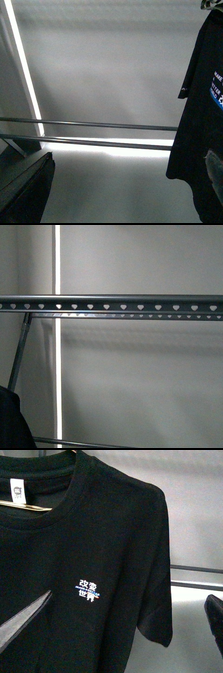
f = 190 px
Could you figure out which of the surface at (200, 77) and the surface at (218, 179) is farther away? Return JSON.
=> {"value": "surface at (200, 77)"}
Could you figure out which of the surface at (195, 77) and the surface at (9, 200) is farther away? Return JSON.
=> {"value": "surface at (195, 77)"}
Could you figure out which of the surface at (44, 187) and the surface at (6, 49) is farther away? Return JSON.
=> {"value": "surface at (6, 49)"}
